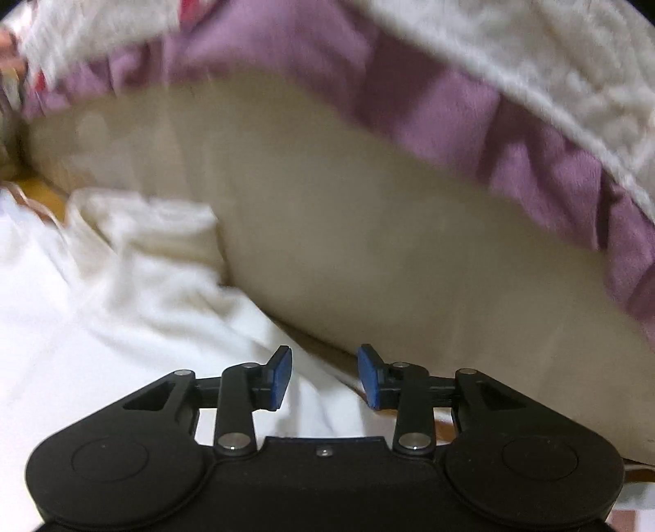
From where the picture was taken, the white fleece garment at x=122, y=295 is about 20.0cm away.
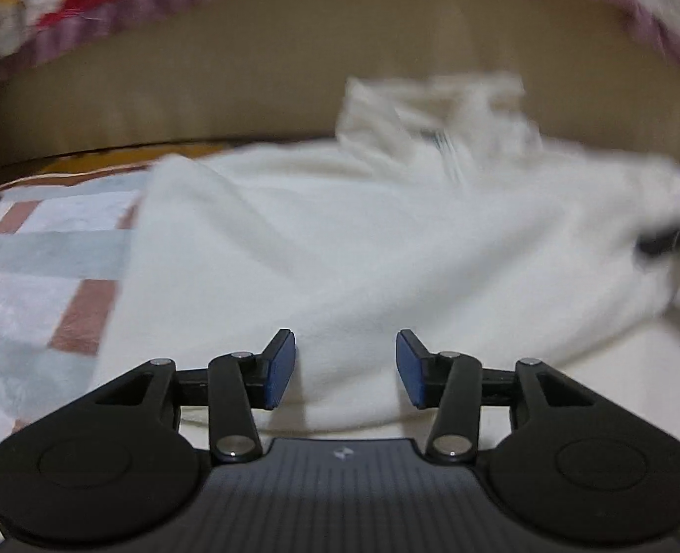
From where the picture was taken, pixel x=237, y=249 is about 24.0cm away.
